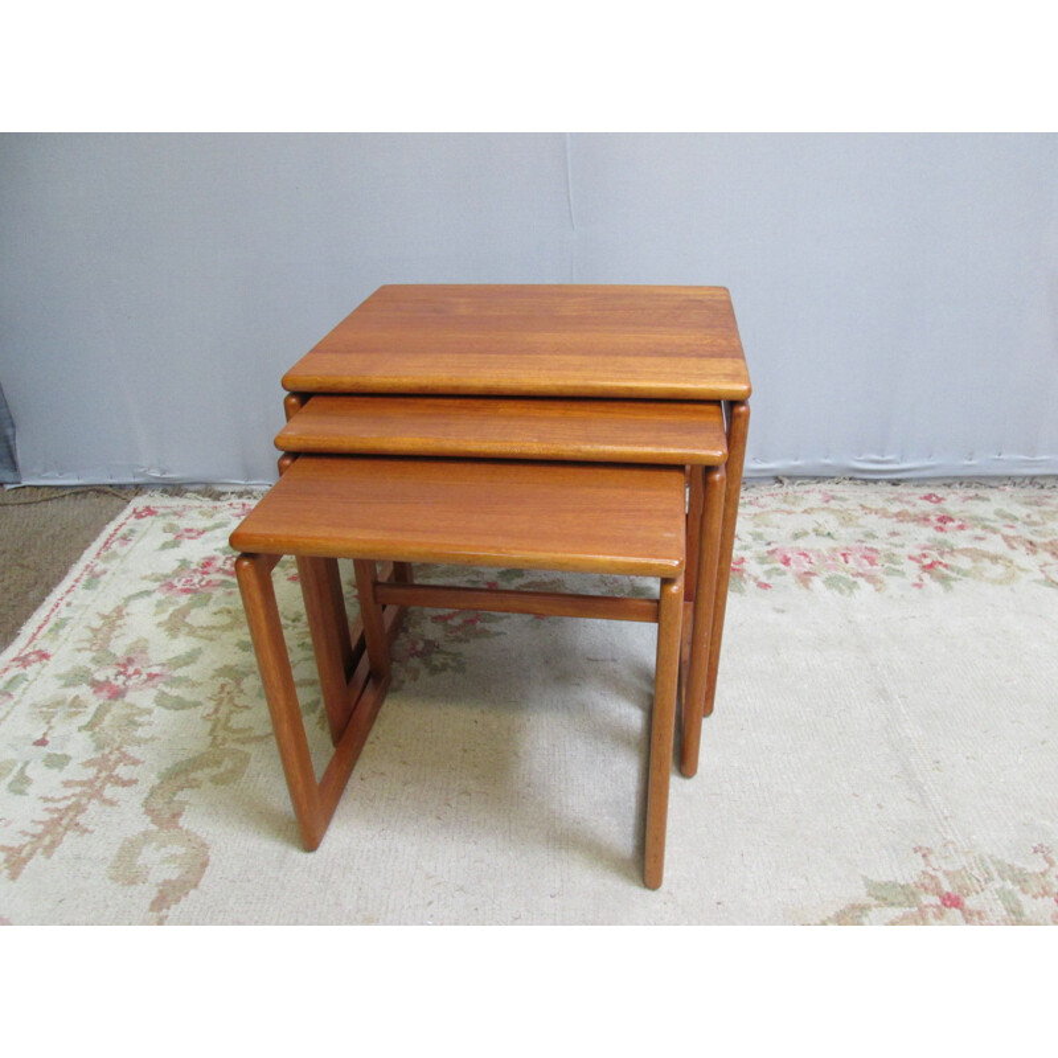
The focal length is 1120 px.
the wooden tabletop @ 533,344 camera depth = 130.9 cm
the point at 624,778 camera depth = 130.2 cm
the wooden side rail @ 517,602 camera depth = 128.8 cm
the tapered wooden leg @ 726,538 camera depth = 124.6 cm
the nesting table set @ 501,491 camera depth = 112.3 cm
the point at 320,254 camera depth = 175.3 cm
